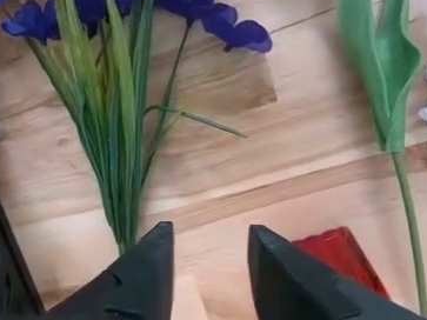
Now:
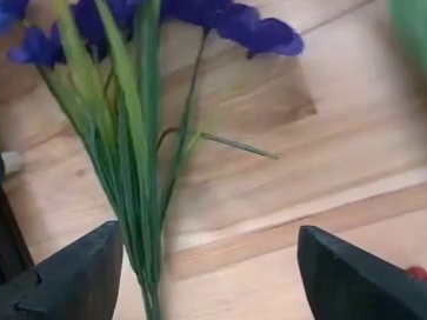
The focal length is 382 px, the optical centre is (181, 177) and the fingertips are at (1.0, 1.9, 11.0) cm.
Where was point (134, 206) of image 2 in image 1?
[119, 175]
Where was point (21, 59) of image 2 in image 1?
[17, 31]
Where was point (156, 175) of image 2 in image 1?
[140, 147]
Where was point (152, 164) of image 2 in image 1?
[138, 136]
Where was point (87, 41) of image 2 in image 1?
[83, 21]
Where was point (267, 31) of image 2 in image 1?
[245, 29]
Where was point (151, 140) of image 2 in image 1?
[137, 115]
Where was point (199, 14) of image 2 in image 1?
[185, 7]
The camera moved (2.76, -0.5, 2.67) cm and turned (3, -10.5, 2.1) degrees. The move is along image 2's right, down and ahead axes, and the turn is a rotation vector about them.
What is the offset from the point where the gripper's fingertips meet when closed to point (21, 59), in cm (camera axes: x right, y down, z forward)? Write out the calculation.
In image 1: (17, 31)
Lens distortion: small
With the camera's turn undone = (17, 31) rotated by (-3, 10.5, -2.1) degrees = (92, 66)
Disparity in x = 92 - 21 = 71 px
Pixels from centre = 92 - 181 = -89 px
Depth = (focal length * move right - pixels from centre * move ahead) / disparity = (382 * 2.76 - (-89) * 2.67) / 71 = (1054.32 - (-237.63)) / 71 = 1291.95 / 71 = 18.2 cm
Right of the camera = (x - centre x) * depth / focal length = (21 - 181) * 18.2 / 382 = -7.6 cm
Down from the camera = (y - centre y) * depth / focal length = (59 - 177) * 18.2 / 382 = -5.6 cm
Offset = (right, down, depth) - fingertips = (-7.6, -5.6, 18.2) - (1.0, 1.9, 11.0) = (-8.6, -7.5, 7.2) cm
Between the fingers? no
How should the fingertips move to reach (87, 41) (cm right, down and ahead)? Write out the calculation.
In image 1: (83, 21)
Lens distortion: small
With the camera's turn undone = (83, 21) rotated by (-3, 10.5, -2.1) degrees = (151, 50)
Disparity in x = 151 - 87 = 64 px
Pixels from centre = 151 - 181 = -30 px
Depth = (focal length * move right - pixels from centre * move ahead) / disparity = (382 * 2.76 - (-30) * 2.67) / 64 = (1054.32 - (-80.1)) / 64 = 1134.42 / 64 = 17.7 cm
Right of the camera = (x - centre x) * depth / focal length = (87 - 181) * 17.7 / 382 = -4.4 cm
Down from the camera = (y - centre y) * depth / focal length = (41 - 177) * 17.7 / 382 = -6.3 cm
Offset = (right, down, depth) - fingertips = (-4.4, -6.3, 17.7) - (1.0, 1.9, 11.0) = (-5.4, -8.2, 6.7) cm
Between the fingers? no
